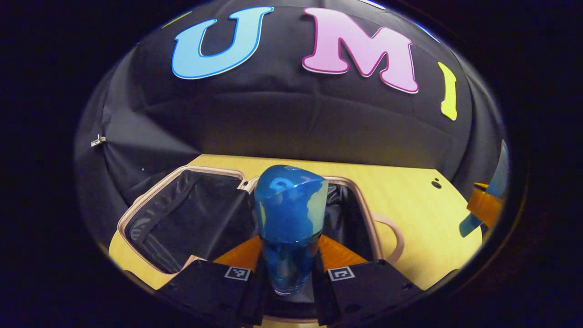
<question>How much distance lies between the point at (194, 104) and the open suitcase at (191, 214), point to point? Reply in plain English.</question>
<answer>37.8 centimetres</answer>
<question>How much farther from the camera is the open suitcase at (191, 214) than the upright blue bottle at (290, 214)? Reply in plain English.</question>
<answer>It's 13.1 centimetres deeper.</answer>
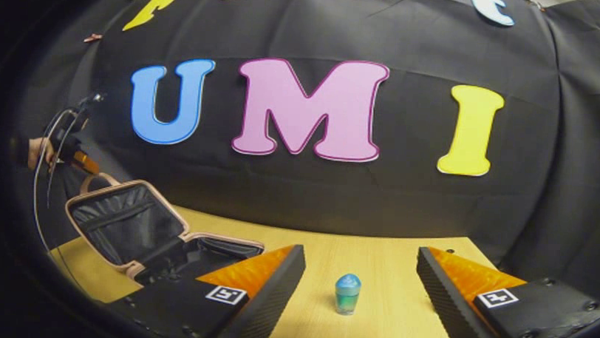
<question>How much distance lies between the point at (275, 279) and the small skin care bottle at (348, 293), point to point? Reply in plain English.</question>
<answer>25.7 centimetres</answer>
